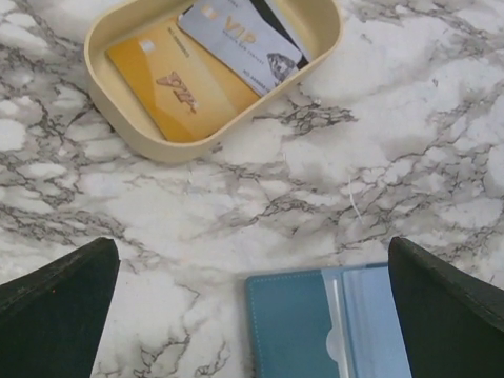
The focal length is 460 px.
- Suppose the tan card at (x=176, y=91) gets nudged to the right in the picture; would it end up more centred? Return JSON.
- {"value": "yes"}
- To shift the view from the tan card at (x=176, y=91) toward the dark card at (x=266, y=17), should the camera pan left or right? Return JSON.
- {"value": "right"}
